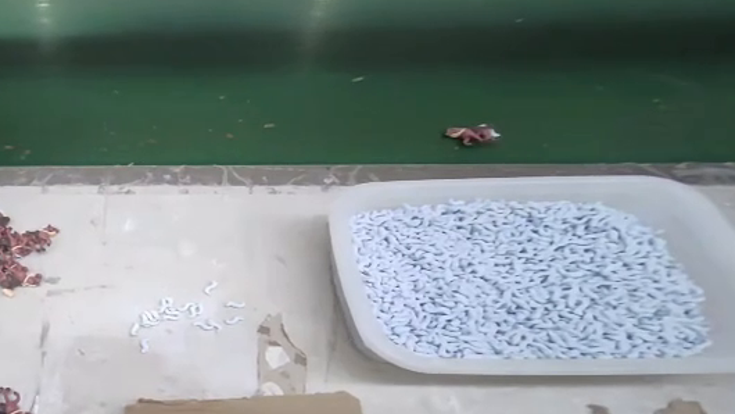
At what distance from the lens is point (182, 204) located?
1.093 ft

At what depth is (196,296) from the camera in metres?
0.282

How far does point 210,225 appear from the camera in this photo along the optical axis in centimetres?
33.1

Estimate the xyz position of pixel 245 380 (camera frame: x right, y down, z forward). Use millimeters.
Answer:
(-55, 132, 255)

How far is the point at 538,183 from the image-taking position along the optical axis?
0.392 m

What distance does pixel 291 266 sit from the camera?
13.08 inches

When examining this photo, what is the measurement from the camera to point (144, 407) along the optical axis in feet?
0.692

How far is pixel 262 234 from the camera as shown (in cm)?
34.2

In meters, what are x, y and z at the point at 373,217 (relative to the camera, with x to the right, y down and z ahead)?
(0.006, 0.008, 0.332)

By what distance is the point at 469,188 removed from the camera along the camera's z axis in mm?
367

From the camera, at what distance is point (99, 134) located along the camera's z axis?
148.3 centimetres

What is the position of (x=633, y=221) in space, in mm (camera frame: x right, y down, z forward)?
(147, 21, 402)
